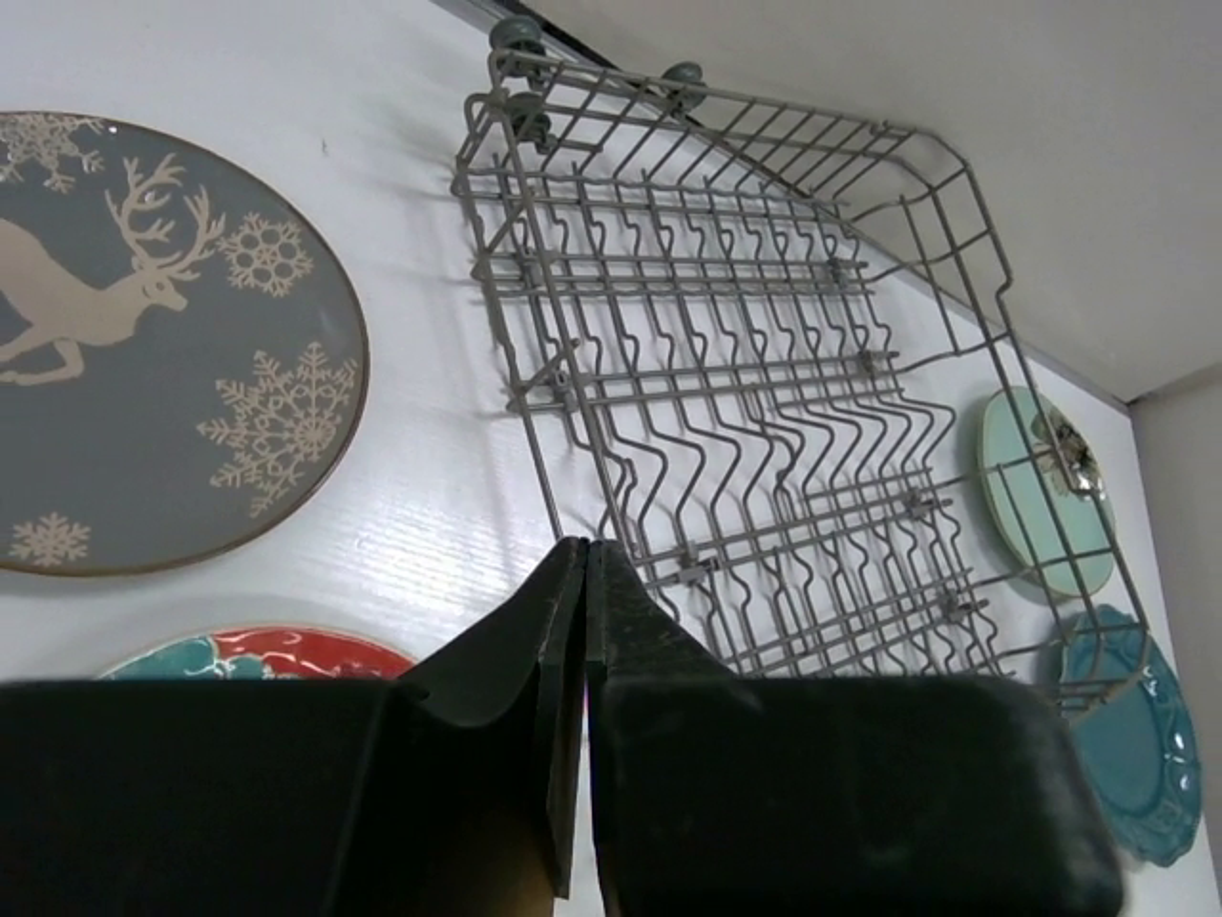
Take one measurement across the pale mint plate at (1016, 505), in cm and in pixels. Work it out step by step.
Physical size ~ 19.2 cm
Edge pixels: (991, 401), (1097, 591)
Apparent size = sqrt((1097 - 991)**2 + (591 - 401)**2) = 218 px
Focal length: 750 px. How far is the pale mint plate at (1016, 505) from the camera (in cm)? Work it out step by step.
Depth = focal length * physical size / apparent size = 750 * 19.2 / 218 = 66.1 cm
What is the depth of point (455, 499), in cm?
39.1
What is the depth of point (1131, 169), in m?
0.60
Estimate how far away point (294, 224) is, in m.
0.37
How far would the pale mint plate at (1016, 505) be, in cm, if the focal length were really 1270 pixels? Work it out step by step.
Depth = focal length * physical size / apparent size = 1270 * 19.2 / 218 = 111.9 cm
